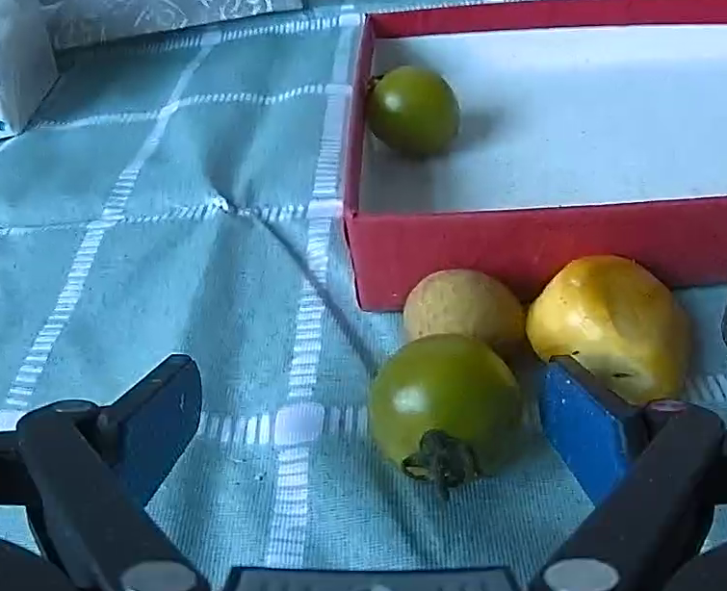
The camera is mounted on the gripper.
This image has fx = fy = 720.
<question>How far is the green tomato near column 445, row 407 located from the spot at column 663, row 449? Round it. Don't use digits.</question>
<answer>Six centimetres.</answer>
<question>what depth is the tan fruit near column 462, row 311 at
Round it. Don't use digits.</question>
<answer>Eighteen centimetres.</answer>
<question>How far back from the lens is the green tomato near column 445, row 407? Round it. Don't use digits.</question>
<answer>Fifteen centimetres.</answer>
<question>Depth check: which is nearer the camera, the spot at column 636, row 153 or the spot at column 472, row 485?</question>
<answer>The spot at column 472, row 485.</answer>
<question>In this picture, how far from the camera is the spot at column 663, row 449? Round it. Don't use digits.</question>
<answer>Nine centimetres.</answer>
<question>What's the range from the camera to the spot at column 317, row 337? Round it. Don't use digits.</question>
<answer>Twenty-one centimetres.</answer>
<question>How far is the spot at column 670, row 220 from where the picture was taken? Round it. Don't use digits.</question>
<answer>Eighteen centimetres.</answer>
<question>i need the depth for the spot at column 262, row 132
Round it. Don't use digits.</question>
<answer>Thirty-one centimetres.</answer>
